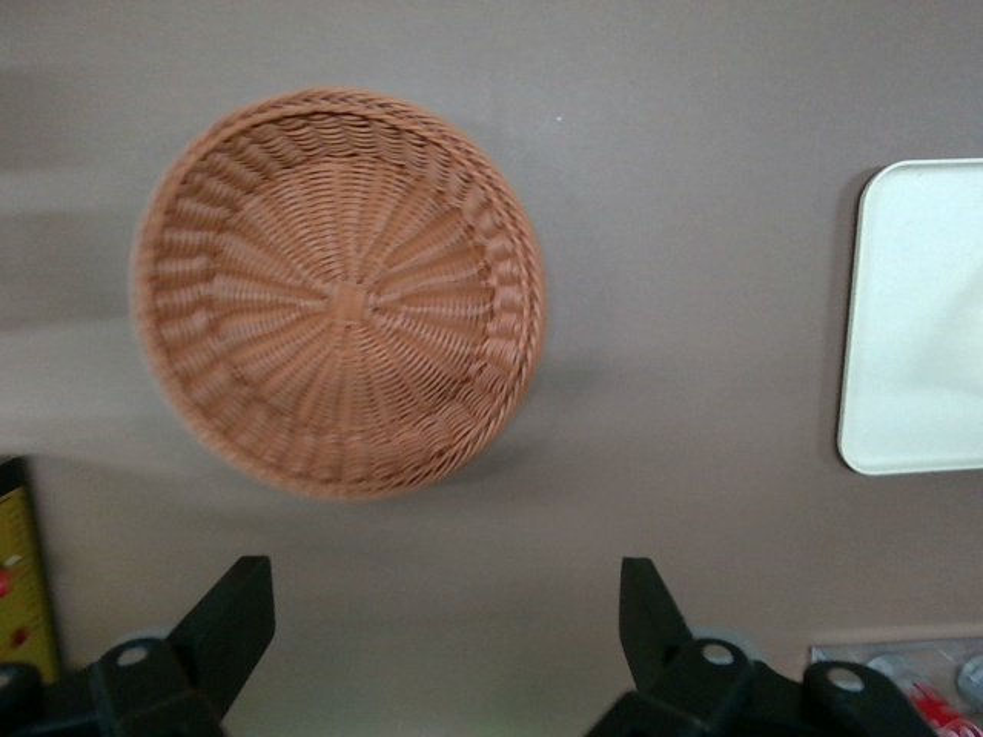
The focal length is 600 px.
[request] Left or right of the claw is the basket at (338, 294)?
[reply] left
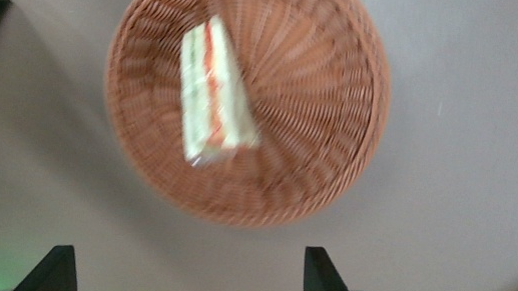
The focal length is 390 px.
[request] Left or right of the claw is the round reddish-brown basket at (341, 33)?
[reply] right
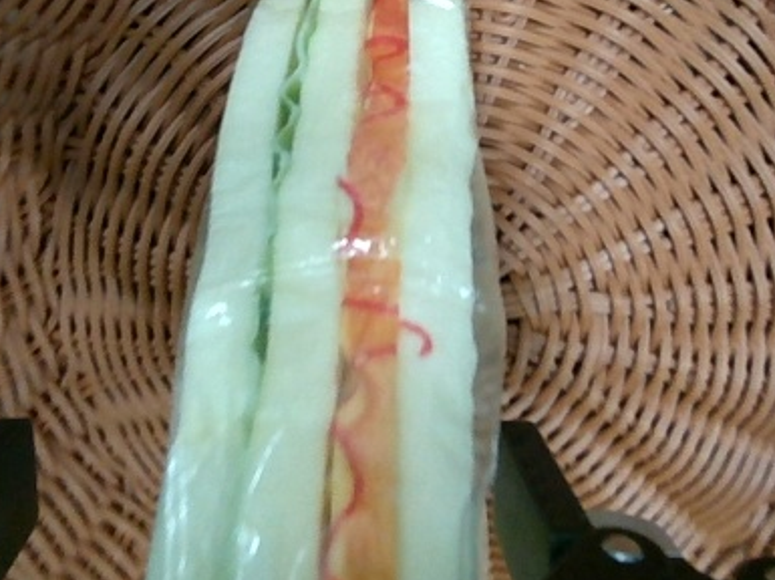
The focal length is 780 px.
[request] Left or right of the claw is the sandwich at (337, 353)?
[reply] right
